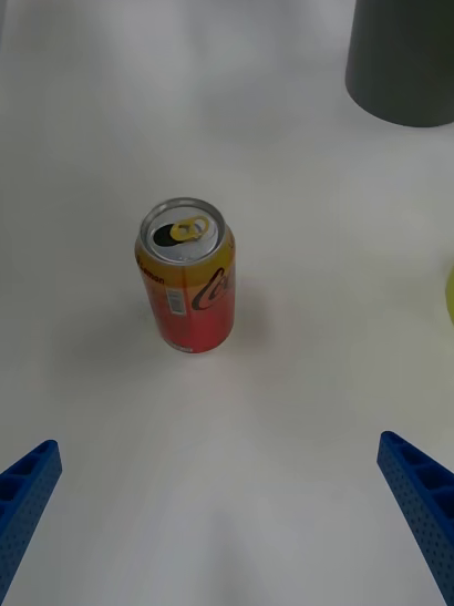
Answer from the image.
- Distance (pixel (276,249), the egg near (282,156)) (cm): Not in the image
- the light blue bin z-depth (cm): No light blue bin in view
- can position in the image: (187,276)
